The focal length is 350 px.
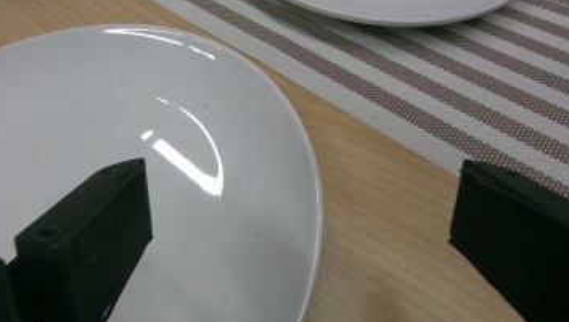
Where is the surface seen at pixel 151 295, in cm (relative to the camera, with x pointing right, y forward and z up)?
(-4.9, 12.8, -5.0)

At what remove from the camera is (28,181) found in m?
0.151

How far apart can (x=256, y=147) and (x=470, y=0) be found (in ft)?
0.530

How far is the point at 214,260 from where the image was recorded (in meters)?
0.134

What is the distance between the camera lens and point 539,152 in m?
0.169

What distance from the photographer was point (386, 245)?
0.471 feet

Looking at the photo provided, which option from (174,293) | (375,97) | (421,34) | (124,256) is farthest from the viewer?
(421,34)

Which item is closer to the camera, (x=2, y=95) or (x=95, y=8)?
(x=2, y=95)

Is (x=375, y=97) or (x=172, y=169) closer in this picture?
(x=172, y=169)

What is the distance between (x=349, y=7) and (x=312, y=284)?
0.156 meters

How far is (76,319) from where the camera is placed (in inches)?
2.36

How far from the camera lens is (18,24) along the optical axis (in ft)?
0.709

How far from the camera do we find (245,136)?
0.507ft

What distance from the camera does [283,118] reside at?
0.148 metres

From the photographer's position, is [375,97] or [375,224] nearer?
[375,224]

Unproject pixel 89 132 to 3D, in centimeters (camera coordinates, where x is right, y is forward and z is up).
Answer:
(-9.5, 16.3, 1.4)

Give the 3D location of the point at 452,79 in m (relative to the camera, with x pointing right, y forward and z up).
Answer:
(0.091, 0.192, 0.044)

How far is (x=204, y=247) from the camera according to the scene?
0.137 meters

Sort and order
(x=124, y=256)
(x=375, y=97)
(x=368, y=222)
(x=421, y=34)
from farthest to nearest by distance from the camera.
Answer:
(x=421, y=34), (x=375, y=97), (x=368, y=222), (x=124, y=256)

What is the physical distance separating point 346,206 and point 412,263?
0.110 feet

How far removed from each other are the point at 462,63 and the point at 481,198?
142 millimetres

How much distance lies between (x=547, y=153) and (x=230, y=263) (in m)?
0.154
